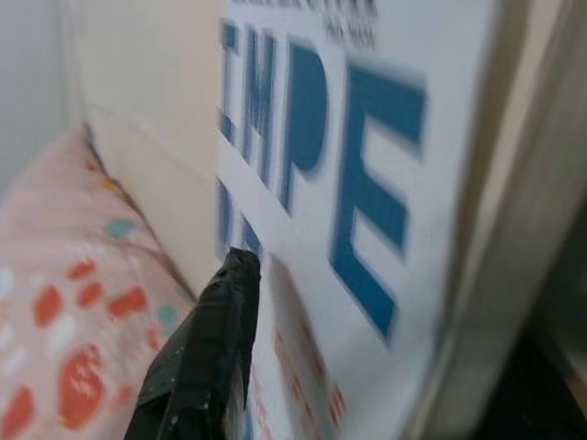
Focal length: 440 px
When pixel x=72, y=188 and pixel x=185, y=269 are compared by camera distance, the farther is pixel x=72, y=188.
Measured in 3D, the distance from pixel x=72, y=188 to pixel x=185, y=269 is 24.9 centimeters.
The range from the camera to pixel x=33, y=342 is 28.2 centimeters.
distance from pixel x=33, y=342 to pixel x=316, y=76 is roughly 28.4 centimeters
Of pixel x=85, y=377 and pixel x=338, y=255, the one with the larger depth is pixel x=85, y=377.
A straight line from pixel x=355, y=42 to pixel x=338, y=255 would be 3.7 centimeters long.
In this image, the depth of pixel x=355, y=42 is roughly 6.9 centimeters.
